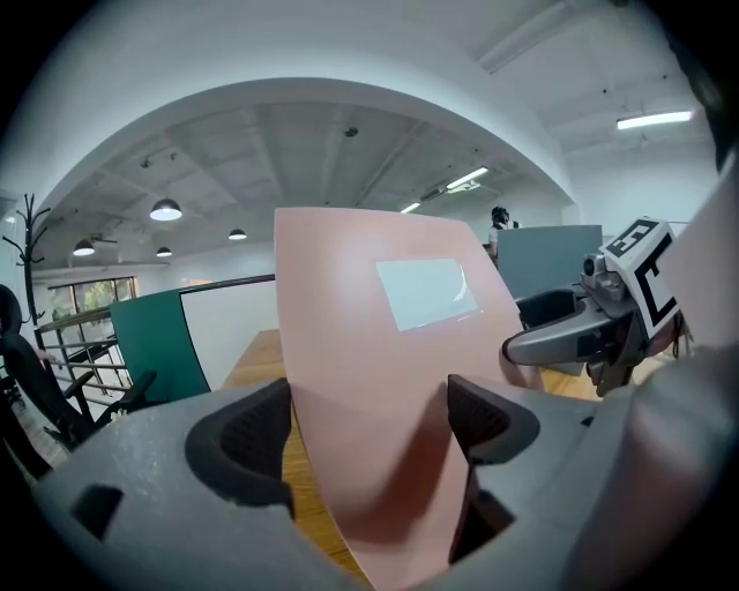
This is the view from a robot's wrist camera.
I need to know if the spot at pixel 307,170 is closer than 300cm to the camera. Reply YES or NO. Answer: NO
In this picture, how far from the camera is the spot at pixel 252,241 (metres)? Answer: 4.815m
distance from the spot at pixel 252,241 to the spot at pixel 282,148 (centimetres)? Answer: 316.5cm
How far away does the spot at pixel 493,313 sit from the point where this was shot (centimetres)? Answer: 13.3cm
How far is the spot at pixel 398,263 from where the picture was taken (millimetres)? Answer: 128mm
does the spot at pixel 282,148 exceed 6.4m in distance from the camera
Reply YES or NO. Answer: NO
